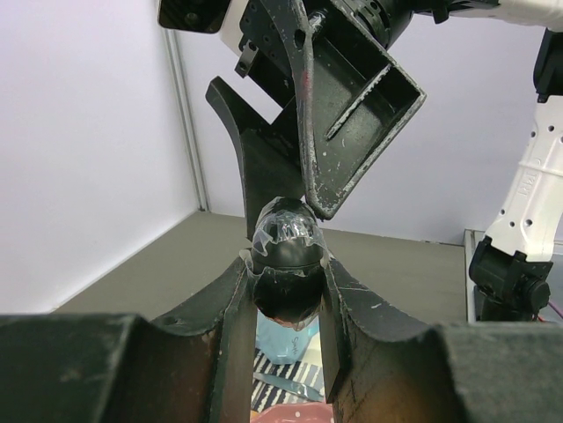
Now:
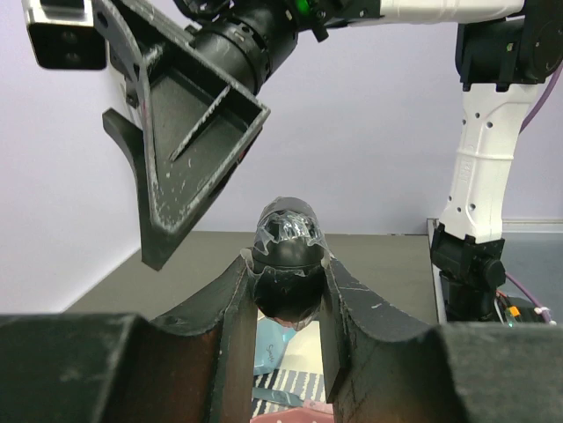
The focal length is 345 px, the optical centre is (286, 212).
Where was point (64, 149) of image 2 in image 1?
[115, 124]
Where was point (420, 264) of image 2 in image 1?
[453, 275]
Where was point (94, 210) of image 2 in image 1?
[136, 185]
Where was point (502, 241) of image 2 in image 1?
[551, 263]
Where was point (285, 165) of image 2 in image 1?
hidden
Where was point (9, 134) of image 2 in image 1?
[68, 106]
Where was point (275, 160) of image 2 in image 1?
hidden
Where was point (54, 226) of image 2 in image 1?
[100, 197]
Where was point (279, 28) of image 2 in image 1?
moved
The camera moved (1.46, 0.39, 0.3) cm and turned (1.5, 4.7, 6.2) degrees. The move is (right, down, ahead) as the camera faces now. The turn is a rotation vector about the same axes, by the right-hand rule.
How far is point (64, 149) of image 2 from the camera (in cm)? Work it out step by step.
Match in image 1: (115, 124)
Lens distortion: small
Corrected for the turn = (115, 124) rotated by (-1.5, -4.7, -6.2) degrees = (71, 151)
Parallax in x = 71 − 64 = 7 px, too small to triangulate
Estimated depth ≈ 73.5 cm
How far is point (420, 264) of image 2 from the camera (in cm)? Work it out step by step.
Match in image 1: (453, 275)
Lens distortion: small
Corrected for the turn = (453, 275) rotated by (-1.5, -4.7, -6.2) degrees = (426, 266)
Parallax in x = 426 − 420 = 6 px, too small to triangulate
Estimated depth ≈ 66.6 cm
